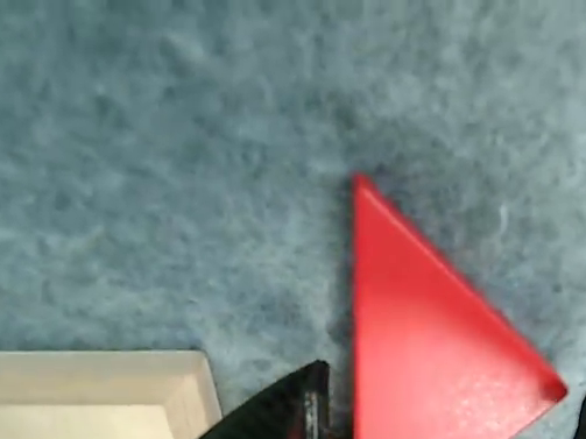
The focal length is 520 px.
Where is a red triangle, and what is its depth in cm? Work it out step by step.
Pixel: (449, 381)
Opposite edges: (356, 363), (548, 364)
Size in pixels = √((548 - 356)² + (364 - 363)²) = 192 px
True size ≈ 4.1 cm
Distance from the camera = focal length × true size / size in pixels = 520 × 4.1 / 192 = 11.1 cm
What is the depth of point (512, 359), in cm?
11.2
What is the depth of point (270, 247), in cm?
11.2
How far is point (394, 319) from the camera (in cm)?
10.9
